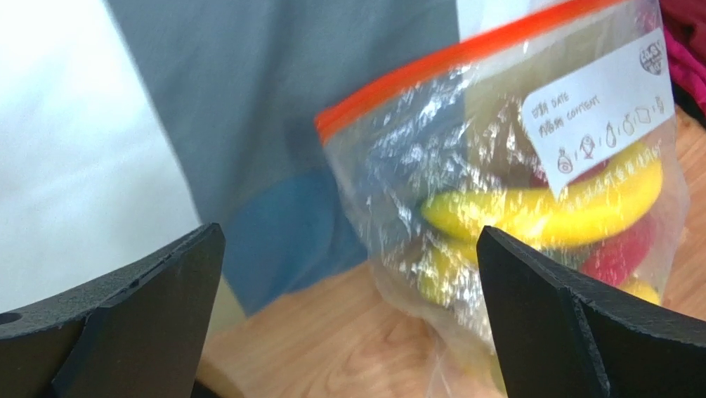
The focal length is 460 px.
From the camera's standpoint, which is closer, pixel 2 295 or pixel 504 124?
pixel 2 295

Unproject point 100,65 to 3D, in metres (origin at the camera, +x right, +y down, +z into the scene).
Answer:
(-0.093, -0.049, 0.164)

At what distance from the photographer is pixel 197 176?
196mm

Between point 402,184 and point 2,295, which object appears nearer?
point 2,295

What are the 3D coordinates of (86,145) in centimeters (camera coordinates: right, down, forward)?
(-10.2, -2.0, 17.2)

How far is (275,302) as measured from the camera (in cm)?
34.6

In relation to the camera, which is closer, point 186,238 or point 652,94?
point 186,238

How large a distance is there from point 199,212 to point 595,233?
220 millimetres

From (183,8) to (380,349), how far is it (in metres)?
0.272

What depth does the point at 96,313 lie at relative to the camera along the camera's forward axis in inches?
3.09

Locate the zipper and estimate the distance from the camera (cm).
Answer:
[478, 47], 24.3 cm

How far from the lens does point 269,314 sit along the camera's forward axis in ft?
1.127

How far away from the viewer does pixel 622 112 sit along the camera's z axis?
261 millimetres

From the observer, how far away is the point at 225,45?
0.178 meters

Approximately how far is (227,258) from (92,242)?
0.065 metres

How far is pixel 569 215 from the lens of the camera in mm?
258

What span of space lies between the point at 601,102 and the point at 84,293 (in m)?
0.267

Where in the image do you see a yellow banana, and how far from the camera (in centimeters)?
(541, 210), 25.4 centimeters

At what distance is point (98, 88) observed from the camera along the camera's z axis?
0.167 metres
